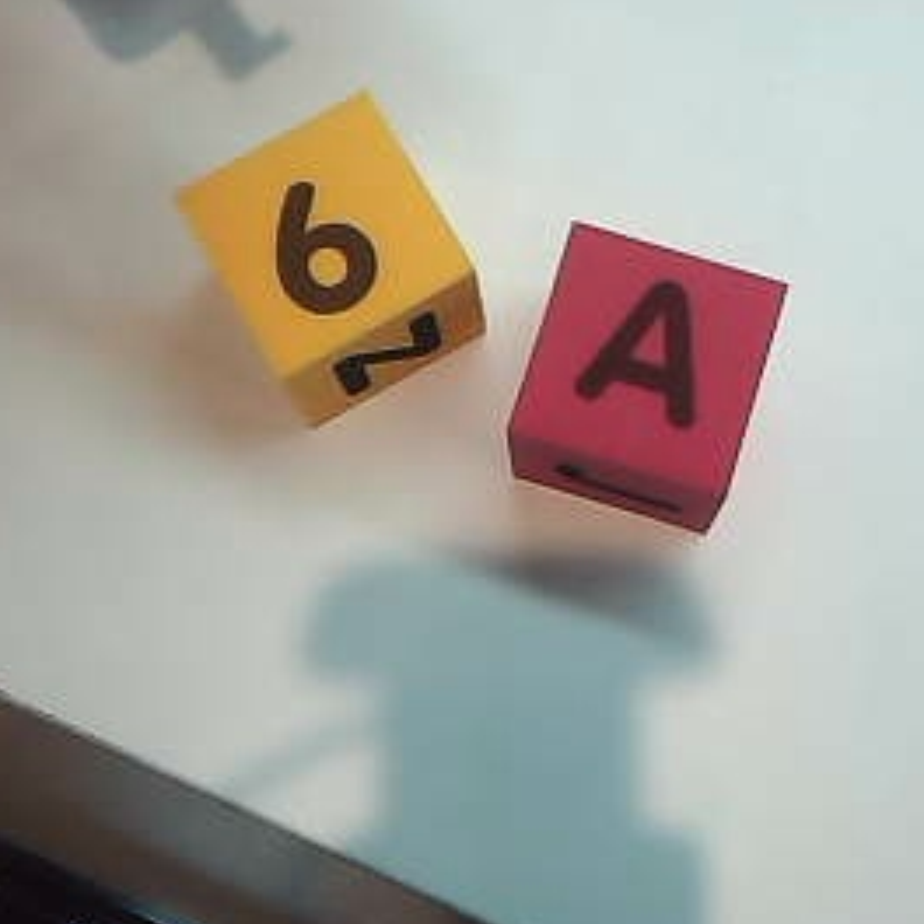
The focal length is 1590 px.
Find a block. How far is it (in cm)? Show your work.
Position in the image: (635, 400)
Opposite edges: (536, 345), (751, 410)
Apparent span = sqrt((751 - 536)^2 + (410 - 345)^2) = 225 px
Physical span ≈ 4.9 cm
Distance = focal length * physical span / apparent span = 1590 * 4.9 / 225 = 34.6 cm
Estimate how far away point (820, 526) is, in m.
0.392
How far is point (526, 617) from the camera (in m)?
0.386
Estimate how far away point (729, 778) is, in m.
0.378
